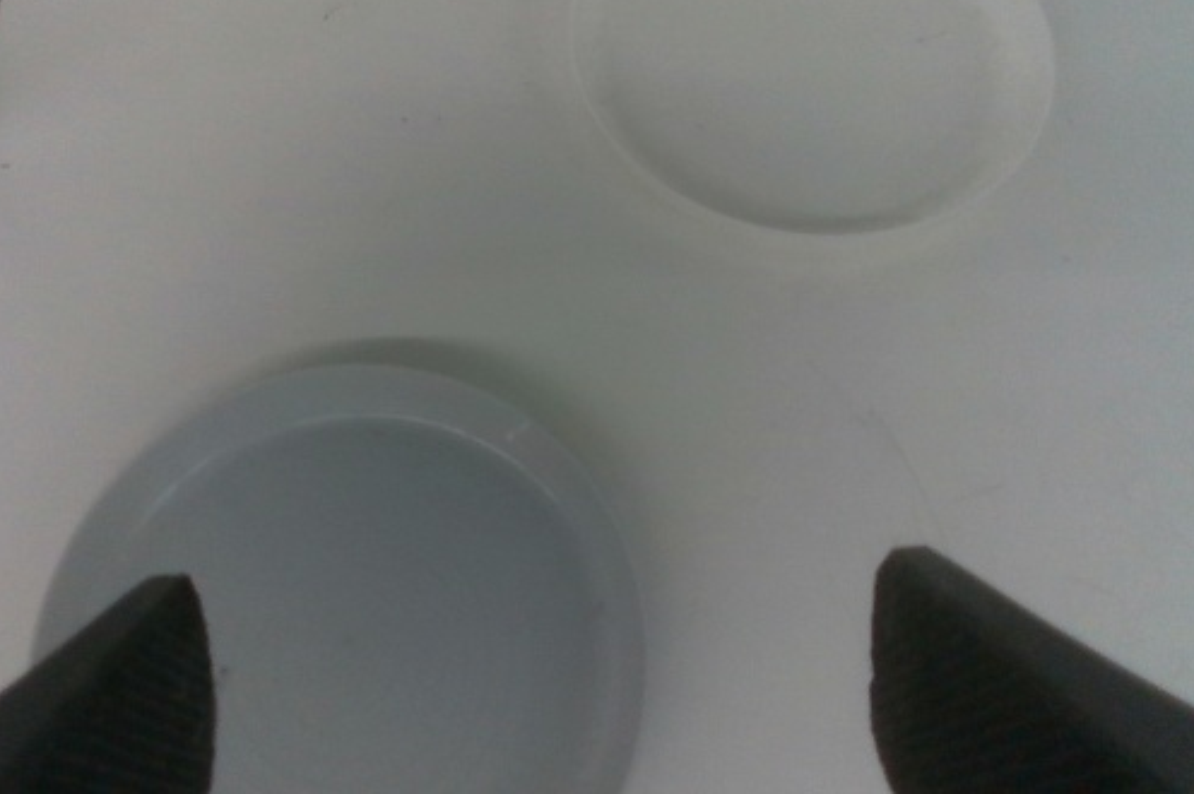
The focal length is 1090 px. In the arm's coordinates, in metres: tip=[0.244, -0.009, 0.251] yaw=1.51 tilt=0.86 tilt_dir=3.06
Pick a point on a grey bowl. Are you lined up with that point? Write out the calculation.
Grey bowl: at (357, 578)
Where the gripper would land if lowered vertically: below the image
Error right in the image ≈ -0.057 m
Error up in the image ≈ 0.076 m
Image right, in the arm's axes = (cos(yaw), sin(yaw)) = (cos(1.51), sin(1.51)) = (0.061, 0.998)
Image up, in the arm's axes = (-sin(yaw), cos(yaw)) = (-0.998, 0.061)
Move = error right × image right + error up × image up = -0.057 × (0.061, 0.998) + 0.076 × (-0.998, 0.061) = (-0.079, -0.052) m
Goal = tip + move = (0.244, -0.009) + (-0.079, -0.052) = (0.165, -0.061) m
Length of the move = √((-0.079)² + (-0.052)²) = 0.095 m
Lined up (within 0.02 m)? 0.095 ≥ 0.02, so no
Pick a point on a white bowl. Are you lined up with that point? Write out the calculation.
White bowl: at (819, 73)
Where the gripper would land if lowered vertically: below the image
Error right in the image ≈ 0.126 m
Error up in the image ≈ 0.277 m
Image right, in the arm's axes = (cos(yaw), sin(yaw)) = (cos(1.51), sin(1.51)) = (0.061, 0.998)
Image up, in the arm's axes = (-sin(yaw), cos(yaw)) = (-0.998, 0.061)
Move = error right × image right + error up × image up = 0.126 × (0.061, 0.998) + 0.277 × (-0.998, 0.061) = (-0.269, 0.143) m
Goal = tip + move = (0.244, -0.009) + (-0.269, 0.143) = (-0.025, 0.134) m
Length of the move = √((-0.269)² + 0.143²) = 0.305 m
Lined up (within 0.02 m)? 0.305 ≥ 0.02, so no
